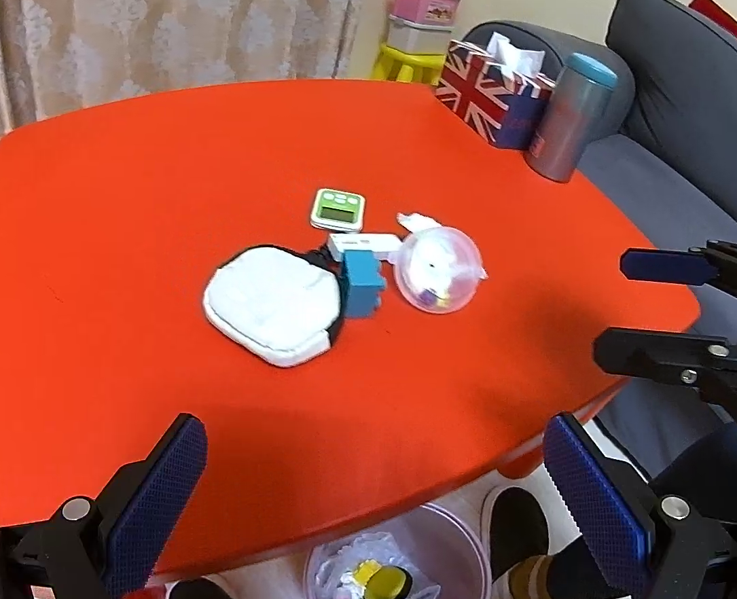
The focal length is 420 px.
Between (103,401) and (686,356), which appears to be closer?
(686,356)

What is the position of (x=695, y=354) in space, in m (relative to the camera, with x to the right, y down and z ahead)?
(0.112, 0.018, 0.110)

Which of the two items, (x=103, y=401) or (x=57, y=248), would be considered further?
(x=57, y=248)

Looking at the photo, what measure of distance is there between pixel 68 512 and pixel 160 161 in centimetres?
36.3

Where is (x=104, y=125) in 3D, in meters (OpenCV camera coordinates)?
(-0.304, -0.200, 0.382)

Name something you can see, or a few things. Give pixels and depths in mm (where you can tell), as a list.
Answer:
- clear plastic capsule (439, 269)
- red worktop (98, 252): 263 mm
- white zip pouch (272, 303): 244 mm
- blue toy brick (363, 282): 248 mm
- white flat box (363, 244)
- green timer (338, 209): 330 mm

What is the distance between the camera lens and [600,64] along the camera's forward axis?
0.37 m

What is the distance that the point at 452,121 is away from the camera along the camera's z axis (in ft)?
1.72

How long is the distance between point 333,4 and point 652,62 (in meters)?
1.00

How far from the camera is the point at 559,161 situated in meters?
0.45

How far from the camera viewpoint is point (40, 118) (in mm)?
751

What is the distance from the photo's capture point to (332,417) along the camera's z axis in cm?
22.0

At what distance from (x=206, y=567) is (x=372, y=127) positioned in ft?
1.49

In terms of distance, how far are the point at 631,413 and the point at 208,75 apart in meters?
1.41

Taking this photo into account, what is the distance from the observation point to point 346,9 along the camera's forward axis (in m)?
1.16

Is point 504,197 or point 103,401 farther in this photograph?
point 504,197

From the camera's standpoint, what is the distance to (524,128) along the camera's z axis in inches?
18.77

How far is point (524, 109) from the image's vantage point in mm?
454
